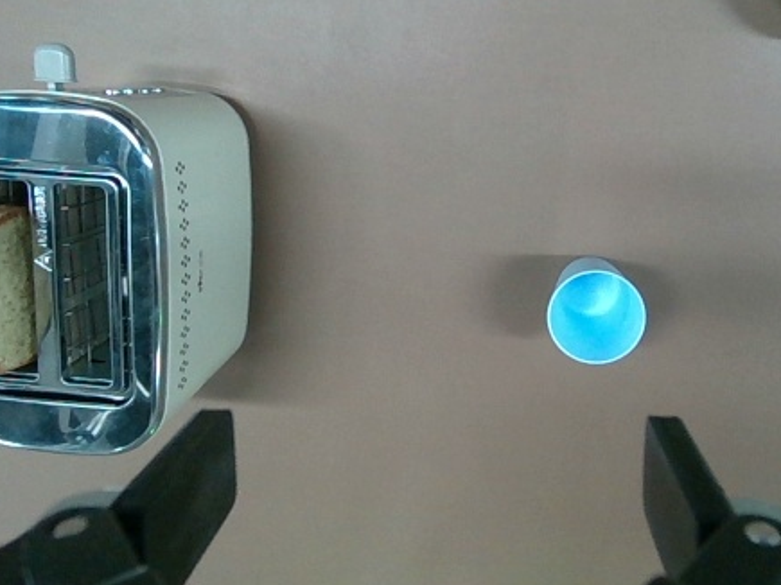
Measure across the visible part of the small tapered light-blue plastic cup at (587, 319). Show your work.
Physical size ~ 8.3 cm
Endpoints: (560, 348), (627, 280)
Apparent size = sqrt((627 - 560)**2 + (348 - 280)**2) = 95 px
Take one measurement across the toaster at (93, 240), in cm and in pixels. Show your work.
Physical size ~ 25.2 cm
Endpoints: (93, 90), (93, 453)
Apparent size = 453 - 90 = 363 px
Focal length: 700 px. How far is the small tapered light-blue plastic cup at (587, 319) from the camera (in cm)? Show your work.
Depth = focal length * physical size / apparent size = 700 * 8.3 / 95 = 61.2 cm
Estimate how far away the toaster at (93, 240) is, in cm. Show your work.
Depth = focal length * physical size / apparent size = 700 * 25.2 / 363 = 48.6 cm
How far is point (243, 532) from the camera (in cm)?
68.5
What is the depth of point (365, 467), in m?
0.668
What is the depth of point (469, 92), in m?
0.603
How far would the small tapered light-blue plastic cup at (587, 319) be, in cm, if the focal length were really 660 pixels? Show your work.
Depth = focal length * physical size / apparent size = 660 * 8.3 / 95 = 57.7 cm
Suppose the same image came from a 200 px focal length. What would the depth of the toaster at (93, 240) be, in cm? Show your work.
Depth = focal length * physical size / apparent size = 200 * 25.2 / 363 = 13.9 cm
